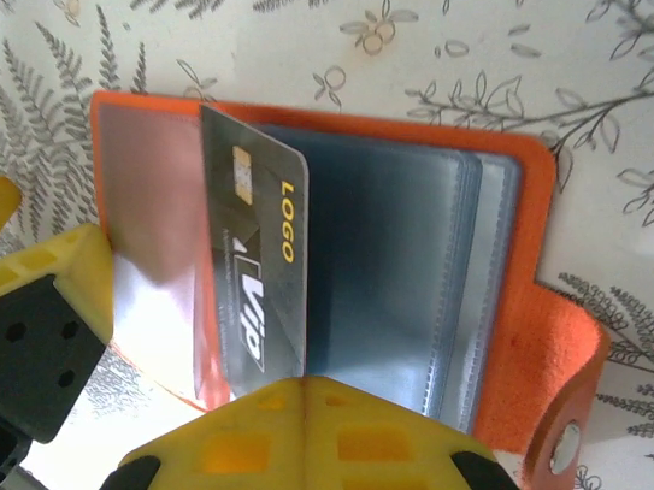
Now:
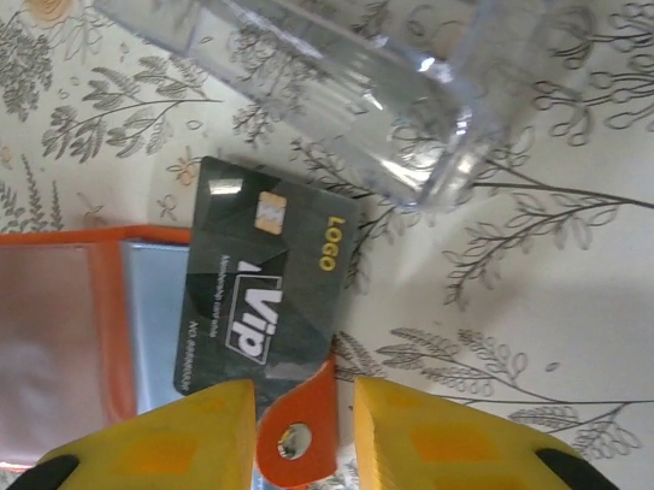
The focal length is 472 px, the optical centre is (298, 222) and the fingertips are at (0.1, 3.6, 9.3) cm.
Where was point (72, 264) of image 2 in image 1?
[190, 142]
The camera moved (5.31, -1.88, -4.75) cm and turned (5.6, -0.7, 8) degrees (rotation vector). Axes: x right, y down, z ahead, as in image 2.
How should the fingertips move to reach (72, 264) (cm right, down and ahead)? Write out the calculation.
Same point in image 1: (190, 142)
Lens distortion: small
With the camera's turn undone = (190, 142) rotated by (-5.6, 0.7, -8) degrees = (190, 204)
Shift in x = 190 - 72 = 118 px
Pixels from centre = 190 - 298 = -108 px
Depth = (focal length * move right - pixels from centre * move ahead) / shift = (472 * 5.31 - (-108) * (-4.75)) / 118 = (2506.32 - 513) / 118 = 1993.32 / 118 = 16.9 cm
Right of the camera = (x - centre x) * depth / focal length = (72 - 298) * 16.9 / 472 = -8.1 cm
Down from the camera = (y - centre y) * depth / focal length = (264 - 222) * 16.9 / 472 = 1.5 cm
Offset = (right, down, depth) - fingertips = (-8.1, 1.5, 16.9) - (0.1, 3.6, 9.3) = (-8.2, -2.1, 7.6) cm
If I closed now, would that point be between the fingertips? no
